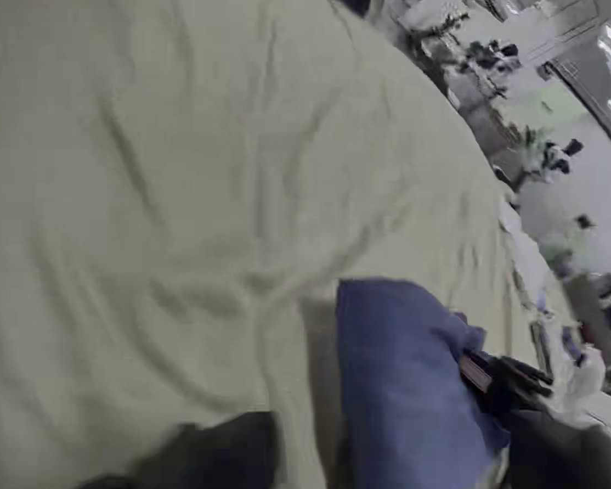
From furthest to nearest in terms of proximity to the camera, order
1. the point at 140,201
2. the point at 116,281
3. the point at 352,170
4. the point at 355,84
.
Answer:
the point at 355,84, the point at 352,170, the point at 140,201, the point at 116,281

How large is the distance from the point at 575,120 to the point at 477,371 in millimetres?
6041

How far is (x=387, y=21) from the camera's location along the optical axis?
124.8 centimetres

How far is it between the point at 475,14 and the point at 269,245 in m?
8.038

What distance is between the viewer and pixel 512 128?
4140 mm

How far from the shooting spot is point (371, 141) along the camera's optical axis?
37.1cm

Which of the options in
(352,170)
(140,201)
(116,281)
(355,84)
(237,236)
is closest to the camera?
(116,281)

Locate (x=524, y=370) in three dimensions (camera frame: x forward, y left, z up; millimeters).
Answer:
(223, -198, -118)

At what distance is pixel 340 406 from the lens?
185mm

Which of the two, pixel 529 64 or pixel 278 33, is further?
pixel 529 64

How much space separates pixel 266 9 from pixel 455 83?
4592 millimetres

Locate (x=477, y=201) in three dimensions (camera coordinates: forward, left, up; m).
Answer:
(0.611, -0.373, 0.102)

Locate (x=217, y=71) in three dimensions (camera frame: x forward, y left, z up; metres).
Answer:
(0.238, 0.081, 0.144)

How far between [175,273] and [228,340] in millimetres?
44

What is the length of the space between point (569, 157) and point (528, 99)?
6.086 feet

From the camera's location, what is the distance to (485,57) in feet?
11.136

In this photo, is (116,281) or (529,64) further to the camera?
(529,64)

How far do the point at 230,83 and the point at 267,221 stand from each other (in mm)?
131

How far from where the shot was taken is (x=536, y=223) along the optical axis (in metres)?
3.971

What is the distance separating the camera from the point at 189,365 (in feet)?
0.458

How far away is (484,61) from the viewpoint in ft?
11.254

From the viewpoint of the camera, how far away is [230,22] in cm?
28.7

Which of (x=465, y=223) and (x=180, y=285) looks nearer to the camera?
(x=180, y=285)
